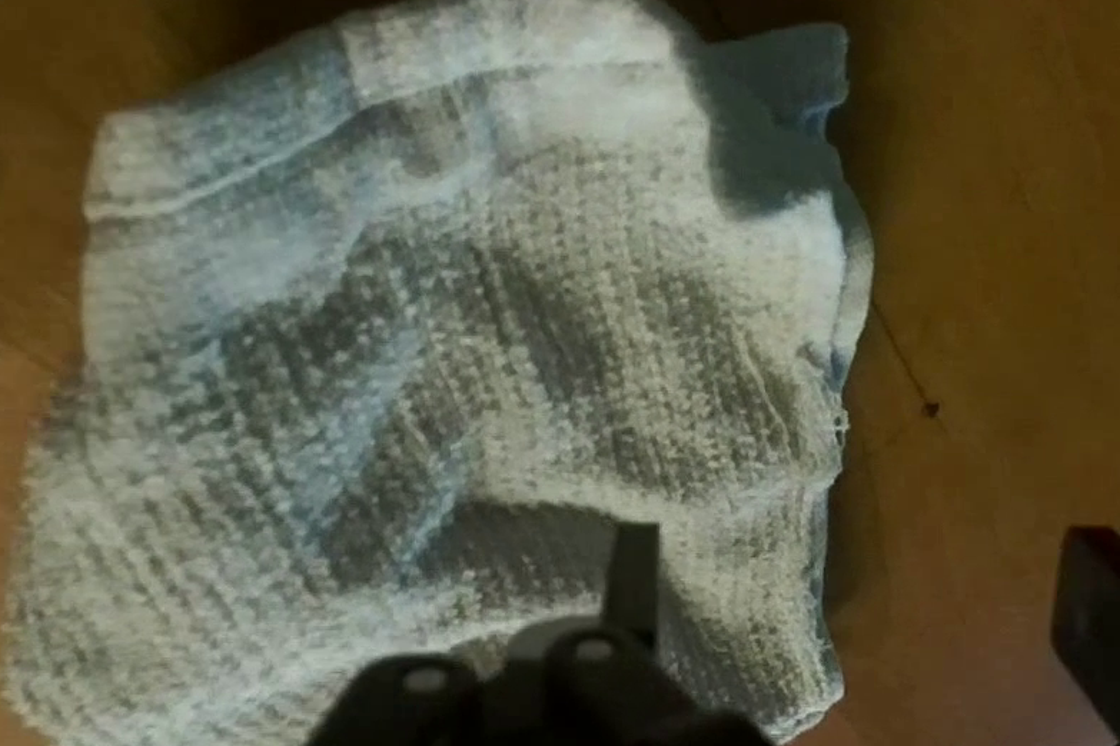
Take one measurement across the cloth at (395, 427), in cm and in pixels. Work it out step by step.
Actual span ≈ 16.4 cm
Opposite edges: (53, 404), (839, 458)
Apparent span = √((839 - 53)² + (458 - 404)²) = 788 px
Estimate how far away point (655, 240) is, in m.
0.208
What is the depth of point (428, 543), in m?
0.208
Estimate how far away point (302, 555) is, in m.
0.186
